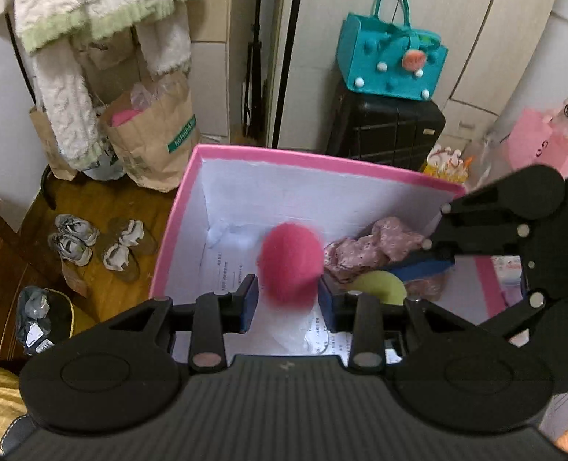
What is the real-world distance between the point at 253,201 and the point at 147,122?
2.162 ft

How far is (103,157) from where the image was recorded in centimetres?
77.3

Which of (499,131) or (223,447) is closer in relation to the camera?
(223,447)

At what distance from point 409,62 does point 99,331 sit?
78.6 cm

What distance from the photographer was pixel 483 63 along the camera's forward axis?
68.8 centimetres

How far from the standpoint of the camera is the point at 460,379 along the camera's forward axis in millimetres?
46

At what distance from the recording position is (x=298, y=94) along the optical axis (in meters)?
0.864

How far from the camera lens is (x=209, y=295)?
11.0cm

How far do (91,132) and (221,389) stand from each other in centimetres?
69.3

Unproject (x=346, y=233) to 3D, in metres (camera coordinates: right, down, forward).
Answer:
(0.054, 0.003, 0.236)

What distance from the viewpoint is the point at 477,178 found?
1.035m

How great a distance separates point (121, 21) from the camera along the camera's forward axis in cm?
36.1

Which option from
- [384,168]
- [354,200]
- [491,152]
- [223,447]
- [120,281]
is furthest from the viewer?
[491,152]

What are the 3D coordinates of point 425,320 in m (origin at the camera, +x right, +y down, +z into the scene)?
(0.047, 0.031, 0.079)

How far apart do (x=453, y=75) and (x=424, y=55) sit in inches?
14.24

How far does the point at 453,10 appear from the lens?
541 millimetres

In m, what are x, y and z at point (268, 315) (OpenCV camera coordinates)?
(-0.012, 0.068, 0.211)

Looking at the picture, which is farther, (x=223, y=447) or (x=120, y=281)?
(x=120, y=281)

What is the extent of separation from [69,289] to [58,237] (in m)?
0.223

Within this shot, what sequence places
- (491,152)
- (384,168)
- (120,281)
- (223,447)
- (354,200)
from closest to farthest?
(223,447) < (384,168) < (354,200) < (120,281) < (491,152)

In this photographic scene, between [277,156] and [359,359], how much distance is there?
0.452 feet

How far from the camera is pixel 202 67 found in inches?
33.75

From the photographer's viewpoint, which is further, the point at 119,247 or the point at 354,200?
the point at 119,247
